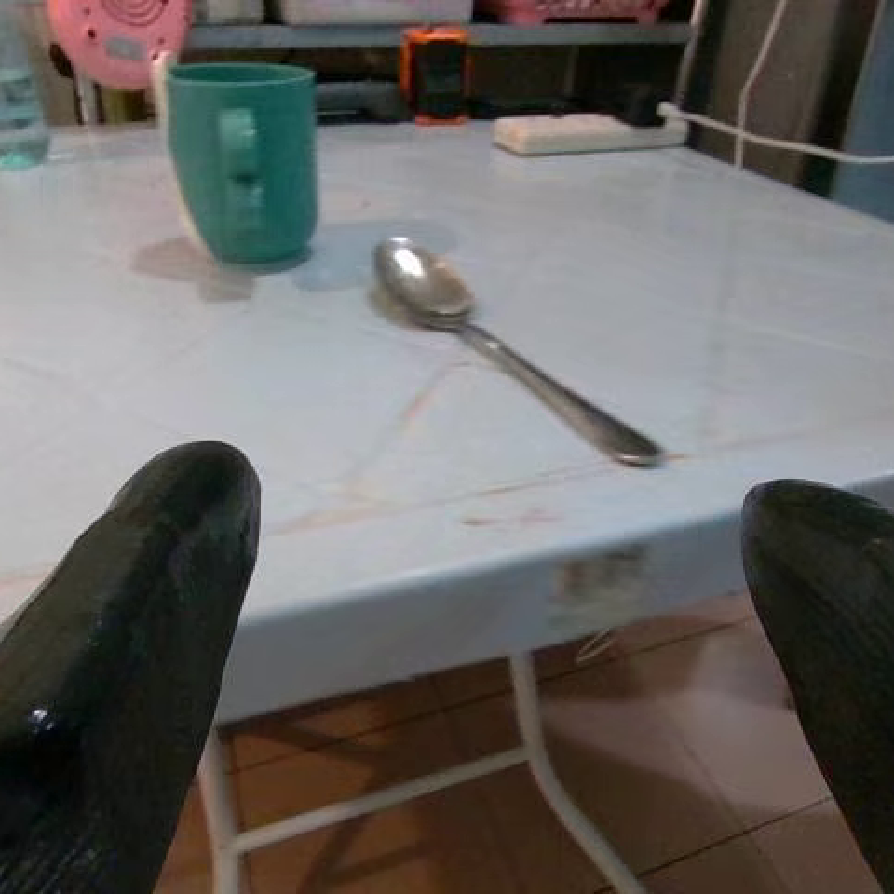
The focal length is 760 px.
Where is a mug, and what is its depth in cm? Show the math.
Pixel: (237, 157)
Edge pixels: (174, 167), (316, 164)
Apparent size = √((316 - 174)² + (167 - 164)²) = 142 px
Physical size ≈ 7.0 cm
Depth = focal length · physical size / apparent size = 760 · 7.0 / 142 = 37.5 cm
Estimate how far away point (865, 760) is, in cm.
7.3
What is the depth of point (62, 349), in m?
0.329
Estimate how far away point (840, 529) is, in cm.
7.9
